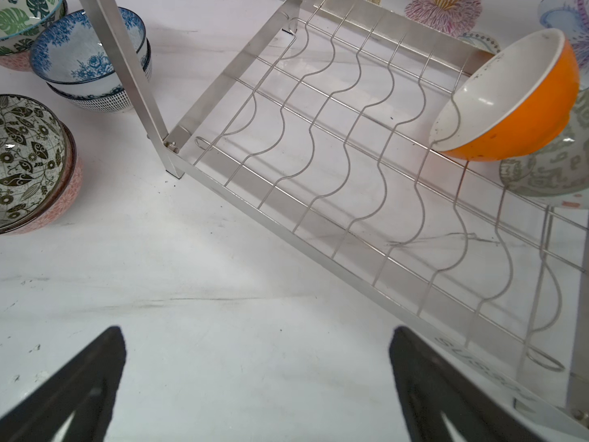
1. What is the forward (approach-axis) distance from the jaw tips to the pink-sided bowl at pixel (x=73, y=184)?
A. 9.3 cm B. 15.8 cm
B.
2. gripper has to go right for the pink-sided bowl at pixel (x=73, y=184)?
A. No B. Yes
A.
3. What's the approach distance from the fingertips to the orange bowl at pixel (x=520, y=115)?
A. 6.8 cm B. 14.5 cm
B.
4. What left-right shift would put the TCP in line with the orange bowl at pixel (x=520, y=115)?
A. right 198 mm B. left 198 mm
A.
